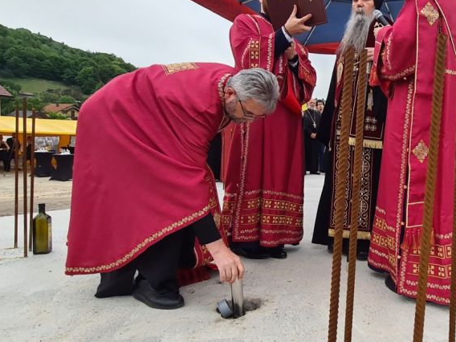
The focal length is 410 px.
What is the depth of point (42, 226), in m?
3.064
